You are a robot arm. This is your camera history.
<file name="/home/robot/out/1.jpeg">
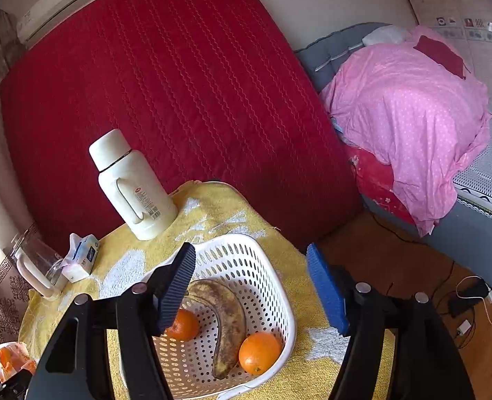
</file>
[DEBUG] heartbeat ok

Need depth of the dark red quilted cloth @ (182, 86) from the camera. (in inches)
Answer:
About 33.9 inches.
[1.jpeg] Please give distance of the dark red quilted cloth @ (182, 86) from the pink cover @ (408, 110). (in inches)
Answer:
They're about 39.0 inches apart.
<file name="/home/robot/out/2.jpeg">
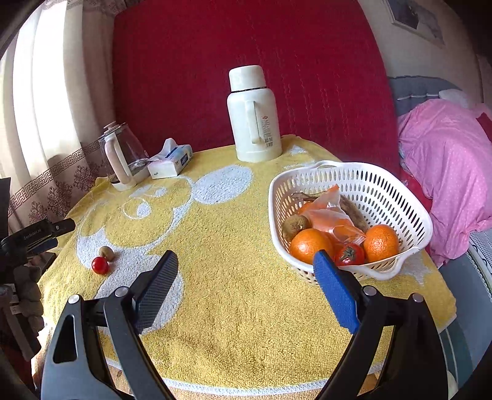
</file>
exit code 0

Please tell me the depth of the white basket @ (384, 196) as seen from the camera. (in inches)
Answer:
Approximately 7.8 inches.
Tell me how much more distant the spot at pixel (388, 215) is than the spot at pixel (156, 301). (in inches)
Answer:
4.2 inches.
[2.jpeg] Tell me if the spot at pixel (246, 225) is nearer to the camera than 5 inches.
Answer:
No.
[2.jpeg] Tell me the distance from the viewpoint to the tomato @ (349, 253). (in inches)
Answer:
Around 5.1 inches.
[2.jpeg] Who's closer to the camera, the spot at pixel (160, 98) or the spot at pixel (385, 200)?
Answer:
It looks like the spot at pixel (385, 200) is nearer.
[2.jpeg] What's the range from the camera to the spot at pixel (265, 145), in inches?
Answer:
It's roughly 17.6 inches from the lens.
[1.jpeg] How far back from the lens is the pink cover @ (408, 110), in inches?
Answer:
I'd say 24.1 inches.
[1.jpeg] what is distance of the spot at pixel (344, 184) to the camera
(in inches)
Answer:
Roughly 43.5 inches.
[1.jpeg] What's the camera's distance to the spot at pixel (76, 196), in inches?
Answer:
Maybe 33.1 inches.
